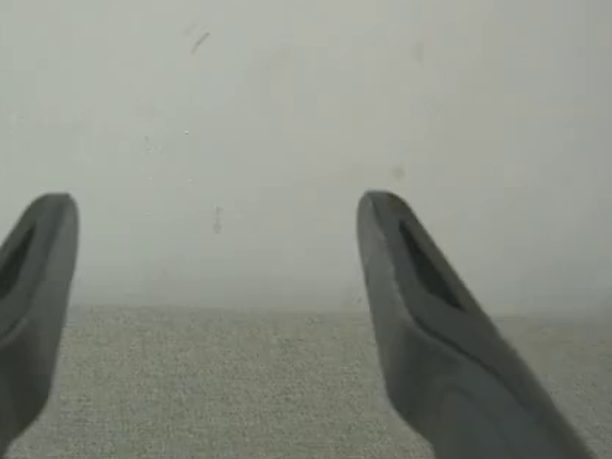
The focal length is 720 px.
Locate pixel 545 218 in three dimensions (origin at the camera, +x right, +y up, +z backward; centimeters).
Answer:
(17.5, 0.9, -55.0)

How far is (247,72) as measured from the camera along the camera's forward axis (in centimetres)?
44.4

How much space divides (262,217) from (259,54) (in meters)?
0.115

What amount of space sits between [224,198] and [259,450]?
21.6 cm

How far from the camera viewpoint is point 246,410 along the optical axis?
32.1 cm

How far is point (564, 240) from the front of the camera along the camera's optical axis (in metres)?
0.564

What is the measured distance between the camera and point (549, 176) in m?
0.532

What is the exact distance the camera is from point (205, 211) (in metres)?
0.486

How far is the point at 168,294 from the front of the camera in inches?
20.15

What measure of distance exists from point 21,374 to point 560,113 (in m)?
0.485

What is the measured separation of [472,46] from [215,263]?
0.748 ft

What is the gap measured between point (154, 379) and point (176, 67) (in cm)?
19.6

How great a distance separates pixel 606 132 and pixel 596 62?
0.056 metres

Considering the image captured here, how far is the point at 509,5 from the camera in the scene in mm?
460

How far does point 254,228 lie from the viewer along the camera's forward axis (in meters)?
0.501

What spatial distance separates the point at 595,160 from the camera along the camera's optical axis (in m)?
0.535

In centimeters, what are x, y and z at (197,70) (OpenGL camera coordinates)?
(-6.8, 9.8, -43.7)

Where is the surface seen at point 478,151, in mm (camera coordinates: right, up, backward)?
(119, 55, -509)
